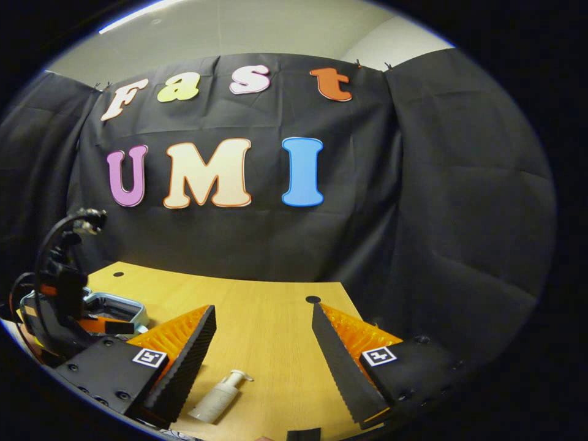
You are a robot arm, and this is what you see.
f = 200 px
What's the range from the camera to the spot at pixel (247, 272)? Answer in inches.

31.5 inches

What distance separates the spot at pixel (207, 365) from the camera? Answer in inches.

11.2 inches

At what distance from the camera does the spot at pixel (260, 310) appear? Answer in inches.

21.5 inches

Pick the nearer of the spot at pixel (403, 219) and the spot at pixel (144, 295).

The spot at pixel (144, 295)

